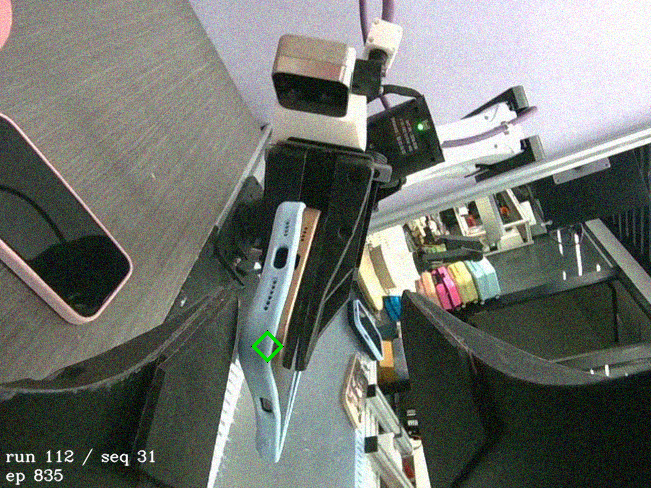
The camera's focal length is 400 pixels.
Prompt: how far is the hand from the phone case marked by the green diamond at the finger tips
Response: Around 2.6 centimeters, I'd say.

